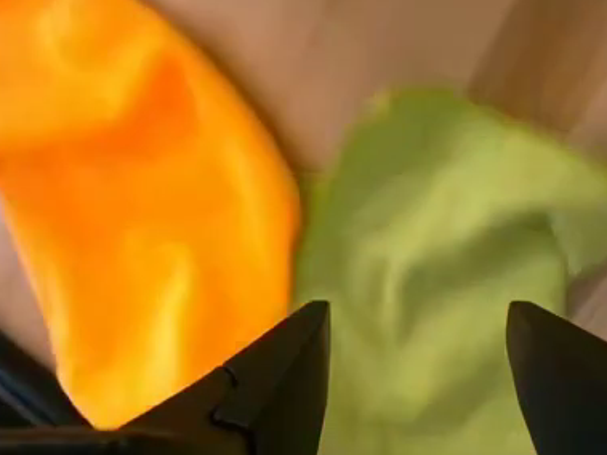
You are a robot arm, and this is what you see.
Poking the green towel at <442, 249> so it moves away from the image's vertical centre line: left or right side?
Left
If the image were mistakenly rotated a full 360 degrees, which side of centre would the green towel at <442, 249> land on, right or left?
Right
